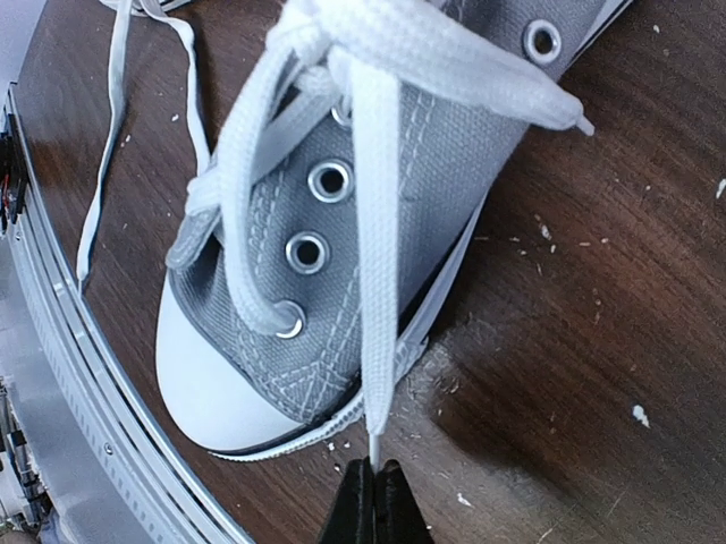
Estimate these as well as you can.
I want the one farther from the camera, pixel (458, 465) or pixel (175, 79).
That's pixel (175, 79).
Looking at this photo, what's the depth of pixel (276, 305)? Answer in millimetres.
It's 79 millimetres away.
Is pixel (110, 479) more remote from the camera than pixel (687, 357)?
Yes
